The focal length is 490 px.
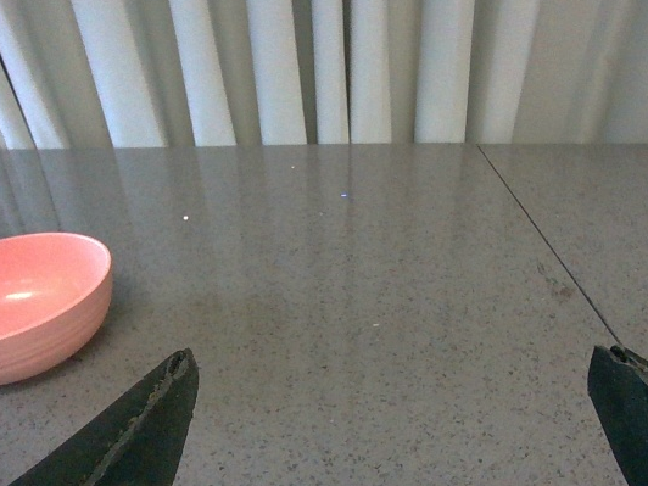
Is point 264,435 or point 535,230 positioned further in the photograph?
point 535,230

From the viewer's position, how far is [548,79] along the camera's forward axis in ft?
2.256

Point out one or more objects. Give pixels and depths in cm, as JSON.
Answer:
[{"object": "bowl", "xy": [22, 306], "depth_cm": 37.4}]

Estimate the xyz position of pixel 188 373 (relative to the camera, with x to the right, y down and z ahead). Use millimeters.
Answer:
(-26, 25, 95)

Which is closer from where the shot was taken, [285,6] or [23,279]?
[23,279]

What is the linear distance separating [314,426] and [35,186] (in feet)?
1.684

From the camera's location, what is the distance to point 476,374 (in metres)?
0.307

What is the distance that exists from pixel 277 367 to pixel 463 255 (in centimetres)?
20.8

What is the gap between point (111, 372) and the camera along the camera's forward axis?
323mm

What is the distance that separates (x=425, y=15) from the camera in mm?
644

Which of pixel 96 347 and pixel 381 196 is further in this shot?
pixel 381 196

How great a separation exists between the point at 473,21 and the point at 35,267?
0.584 metres

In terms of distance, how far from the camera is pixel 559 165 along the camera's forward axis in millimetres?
628

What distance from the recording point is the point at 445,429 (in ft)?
0.890

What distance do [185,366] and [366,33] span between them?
0.628 m

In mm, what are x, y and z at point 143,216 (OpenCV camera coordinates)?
(-195, -29, 530)

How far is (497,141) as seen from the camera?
0.722 meters

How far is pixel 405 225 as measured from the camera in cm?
49.0
